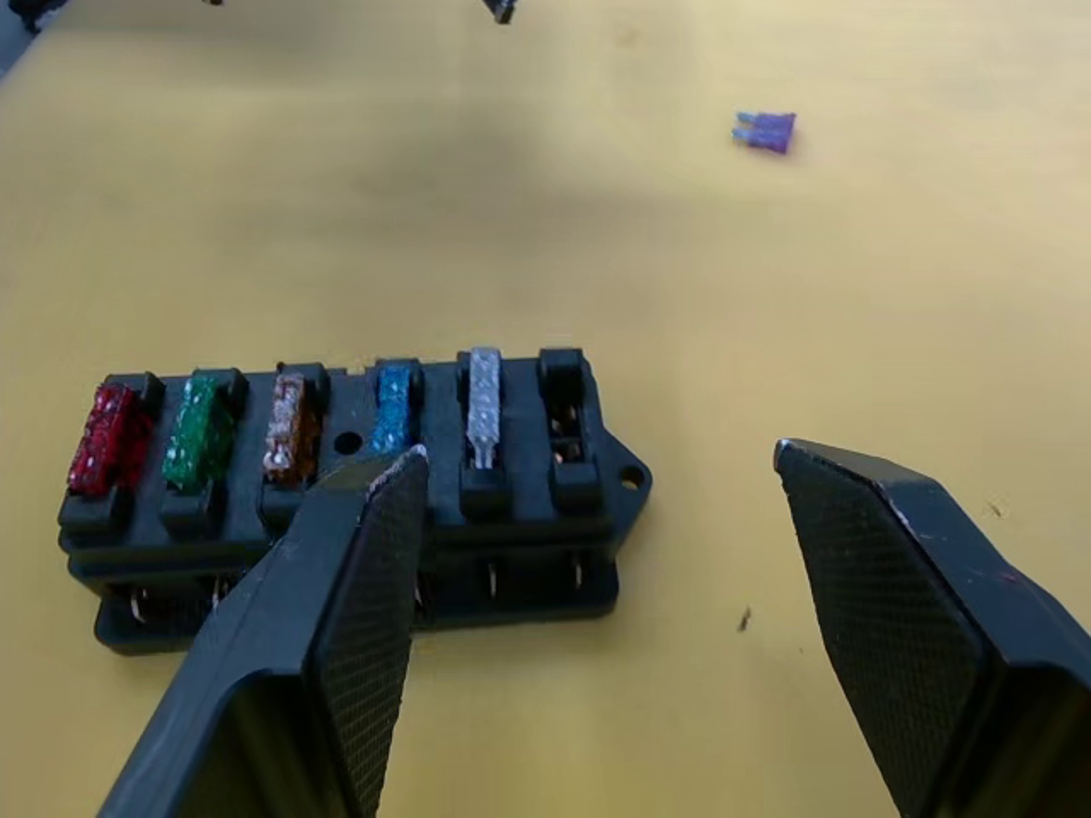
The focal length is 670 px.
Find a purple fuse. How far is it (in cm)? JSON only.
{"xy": [767, 132], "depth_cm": 22.8}
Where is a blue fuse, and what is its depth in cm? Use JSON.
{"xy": [392, 435], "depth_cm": 12.7}
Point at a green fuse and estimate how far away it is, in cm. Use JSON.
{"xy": [198, 450], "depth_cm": 12.1}
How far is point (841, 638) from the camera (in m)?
0.09
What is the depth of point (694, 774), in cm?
11.8
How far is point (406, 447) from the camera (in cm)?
12.5
